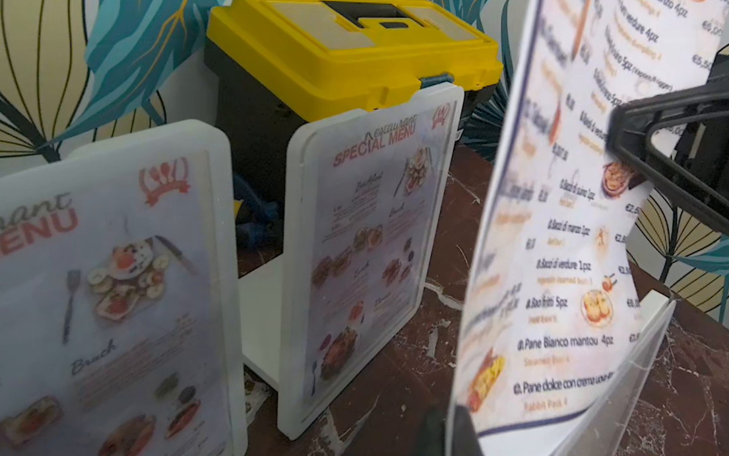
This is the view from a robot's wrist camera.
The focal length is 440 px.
[INFO] sensor-to-surface at (x=415, y=108) distance (meters): 0.287
[INFO] 3D distance between the surface at (x=57, y=55) and the surface at (x=313, y=139) (meters): 0.334
[INFO] closer: the surface at (x=632, y=13) or the surface at (x=113, y=212): surface at (x=632, y=13)
